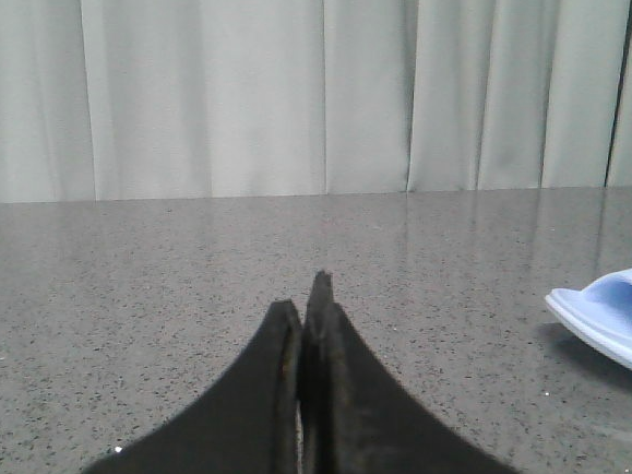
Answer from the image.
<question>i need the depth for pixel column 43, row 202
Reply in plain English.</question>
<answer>It's roughly 0.730 m from the lens.</answer>
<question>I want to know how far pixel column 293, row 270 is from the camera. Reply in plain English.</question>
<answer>Somewhere near 0.482 m.</answer>
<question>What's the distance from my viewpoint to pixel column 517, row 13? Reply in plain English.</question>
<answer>Its depth is about 0.707 m.</answer>
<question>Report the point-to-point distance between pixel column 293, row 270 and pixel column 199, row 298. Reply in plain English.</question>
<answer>Roughly 0.092 m in a straight line.</answer>
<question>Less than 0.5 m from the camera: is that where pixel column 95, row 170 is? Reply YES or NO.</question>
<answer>NO.</answer>
